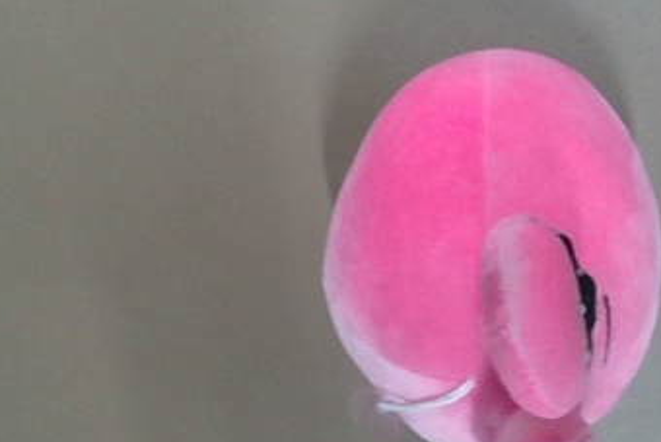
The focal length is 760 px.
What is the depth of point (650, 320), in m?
0.325
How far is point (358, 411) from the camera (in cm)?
44.5
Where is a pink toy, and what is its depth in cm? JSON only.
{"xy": [492, 275], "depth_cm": 22.8}
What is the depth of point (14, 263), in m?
0.454
